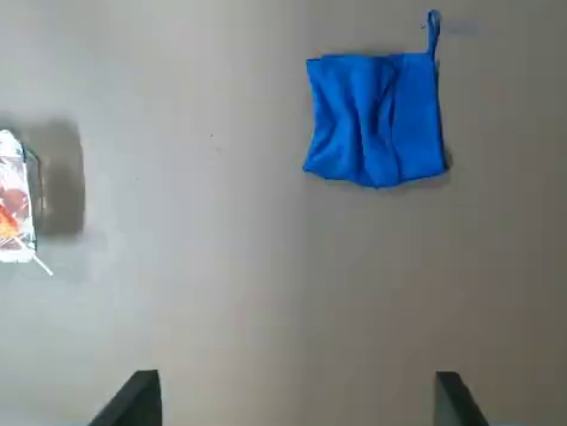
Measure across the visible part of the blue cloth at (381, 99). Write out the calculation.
Real size ≈ 14.3 cm
Edge pixels: (313, 102), (437, 97)
Apparent size = √((437 - 313)² + (102 - 97)²) = 124 px
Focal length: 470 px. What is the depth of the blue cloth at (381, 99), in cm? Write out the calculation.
Distance from the camera = focal length · real size / apparent size = 470 · 14.3 / 124 = 54.2 cm
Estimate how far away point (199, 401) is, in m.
0.63
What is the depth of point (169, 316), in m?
0.61
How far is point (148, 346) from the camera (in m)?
0.62
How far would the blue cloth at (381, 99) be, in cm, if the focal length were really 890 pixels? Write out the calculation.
Distance from the camera = focal length · real size / apparent size = 890 · 14.3 / 124 = 102.6 cm
